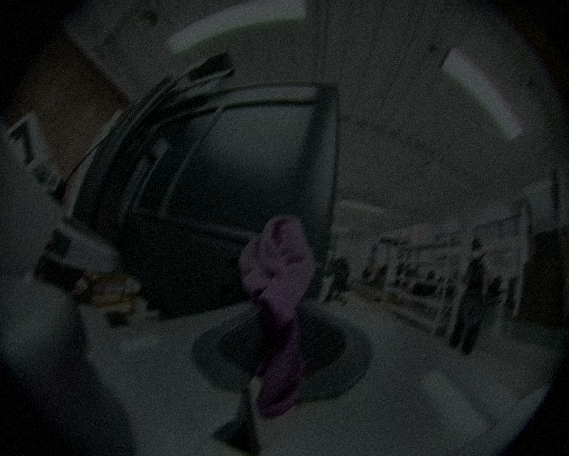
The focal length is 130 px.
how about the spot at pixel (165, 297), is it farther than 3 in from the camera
Yes.

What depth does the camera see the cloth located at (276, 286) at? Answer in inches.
3.8 in.

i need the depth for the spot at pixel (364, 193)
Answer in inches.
110.5 in.

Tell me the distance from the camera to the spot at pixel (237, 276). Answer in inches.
5.7 in.

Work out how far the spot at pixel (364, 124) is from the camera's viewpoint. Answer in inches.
50.9 in.

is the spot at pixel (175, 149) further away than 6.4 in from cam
Yes.

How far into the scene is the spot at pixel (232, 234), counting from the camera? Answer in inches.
6.5 in.

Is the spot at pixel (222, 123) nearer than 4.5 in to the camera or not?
No.

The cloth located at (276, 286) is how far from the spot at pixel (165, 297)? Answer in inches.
6.7 in.

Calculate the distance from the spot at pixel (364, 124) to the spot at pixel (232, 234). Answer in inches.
81.8 in.

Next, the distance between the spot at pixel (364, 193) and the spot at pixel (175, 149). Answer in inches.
133.3 in.

